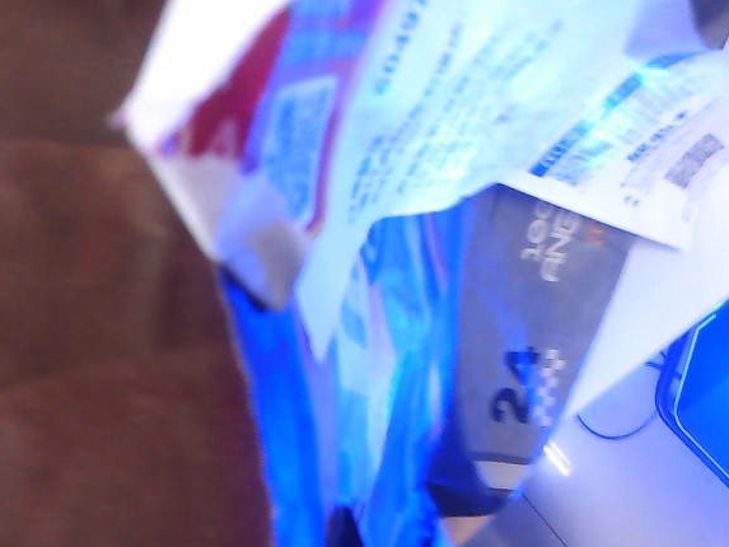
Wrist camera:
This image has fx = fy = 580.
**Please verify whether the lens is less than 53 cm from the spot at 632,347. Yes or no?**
Yes.

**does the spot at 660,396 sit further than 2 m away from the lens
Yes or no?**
No.

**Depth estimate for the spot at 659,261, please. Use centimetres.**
30.6 cm.

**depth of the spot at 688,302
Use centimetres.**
30.5 cm.

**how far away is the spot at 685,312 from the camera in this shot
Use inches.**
12.0 in.

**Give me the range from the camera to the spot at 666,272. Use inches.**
12.1 in.

